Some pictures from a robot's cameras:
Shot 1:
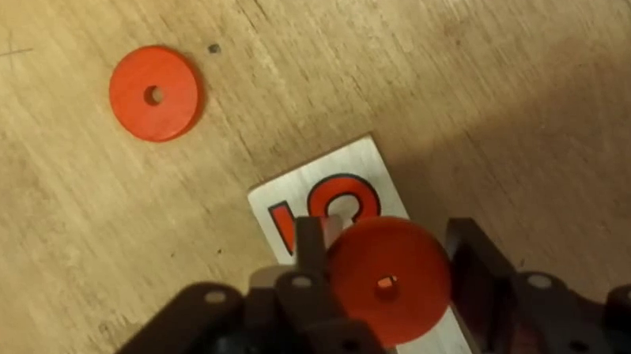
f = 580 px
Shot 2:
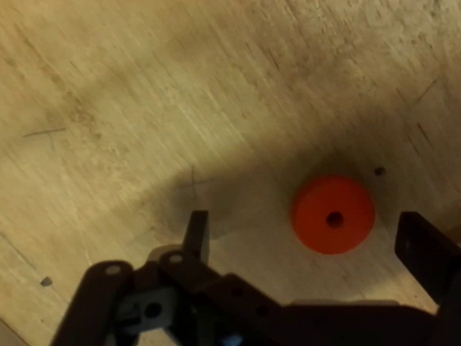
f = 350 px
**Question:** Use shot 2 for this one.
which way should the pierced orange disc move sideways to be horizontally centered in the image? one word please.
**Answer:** left

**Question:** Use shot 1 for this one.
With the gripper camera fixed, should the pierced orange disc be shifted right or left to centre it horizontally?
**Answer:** right

